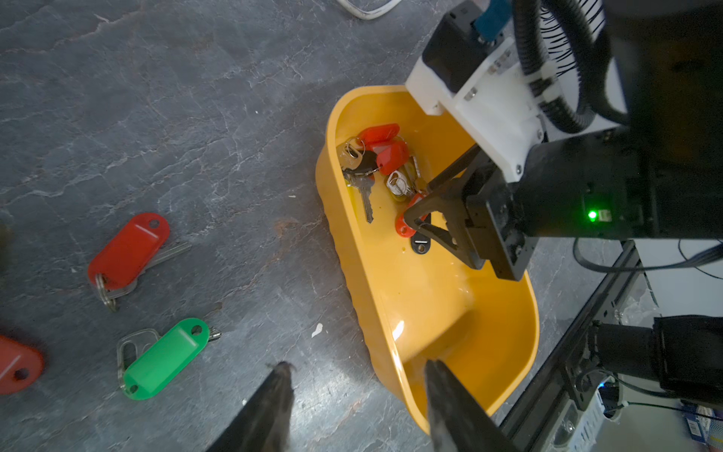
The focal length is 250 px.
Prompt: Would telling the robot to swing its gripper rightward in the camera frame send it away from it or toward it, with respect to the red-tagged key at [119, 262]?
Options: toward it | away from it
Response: away from it

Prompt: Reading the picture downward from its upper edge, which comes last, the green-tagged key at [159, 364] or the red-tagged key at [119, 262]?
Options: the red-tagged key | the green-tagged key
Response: the green-tagged key

